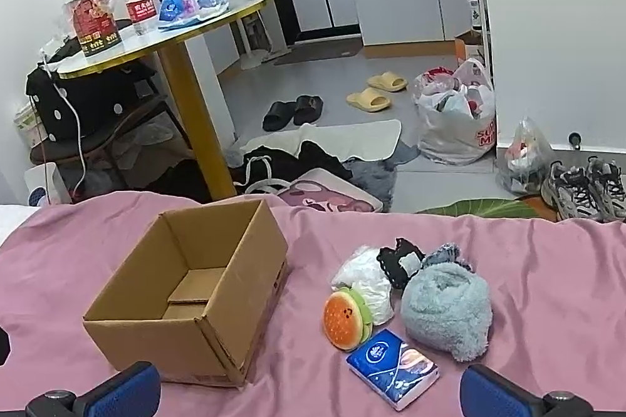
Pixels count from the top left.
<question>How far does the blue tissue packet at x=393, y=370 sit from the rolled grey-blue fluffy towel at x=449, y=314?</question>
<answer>0.070 metres</answer>
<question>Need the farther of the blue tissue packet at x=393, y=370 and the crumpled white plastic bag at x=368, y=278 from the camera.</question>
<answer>the crumpled white plastic bag</answer>
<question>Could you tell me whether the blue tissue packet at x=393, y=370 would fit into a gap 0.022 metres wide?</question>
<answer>no</answer>
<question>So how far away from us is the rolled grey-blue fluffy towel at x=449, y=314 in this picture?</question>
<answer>0.380 metres</answer>
